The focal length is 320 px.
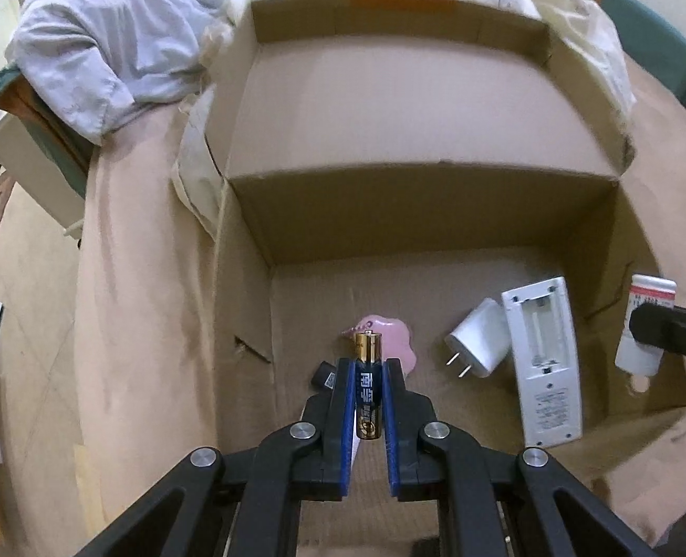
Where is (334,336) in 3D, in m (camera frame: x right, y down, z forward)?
(-0.006, 0.043, 0.237)

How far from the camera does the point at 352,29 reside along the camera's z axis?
0.756 feet

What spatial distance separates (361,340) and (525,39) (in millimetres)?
336

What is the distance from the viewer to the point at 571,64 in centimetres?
19.6

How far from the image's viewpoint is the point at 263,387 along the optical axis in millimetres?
198

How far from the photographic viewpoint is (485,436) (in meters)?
0.202

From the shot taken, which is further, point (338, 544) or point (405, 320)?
point (405, 320)

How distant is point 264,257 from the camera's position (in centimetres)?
24.4

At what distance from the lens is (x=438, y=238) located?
0.243 metres

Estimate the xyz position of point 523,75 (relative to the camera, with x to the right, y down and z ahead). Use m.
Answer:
(0.161, -0.188, 0.218)

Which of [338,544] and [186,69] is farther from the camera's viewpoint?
[186,69]

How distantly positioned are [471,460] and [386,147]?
0.163 m

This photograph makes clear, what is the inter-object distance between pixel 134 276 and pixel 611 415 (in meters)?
0.449

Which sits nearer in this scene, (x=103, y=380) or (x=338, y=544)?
(x=338, y=544)

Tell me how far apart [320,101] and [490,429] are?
262mm

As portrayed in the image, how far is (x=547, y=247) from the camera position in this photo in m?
0.263

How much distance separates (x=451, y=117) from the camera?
0.187 m

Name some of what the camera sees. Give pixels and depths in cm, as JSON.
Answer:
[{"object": "white charger", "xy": [476, 345], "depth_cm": 20.5}, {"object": "brown cardboard box", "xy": [414, 218], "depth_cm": 21.7}, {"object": "battery", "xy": [368, 387], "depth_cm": 11.4}, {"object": "white remote", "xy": [544, 360], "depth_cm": 18.4}]
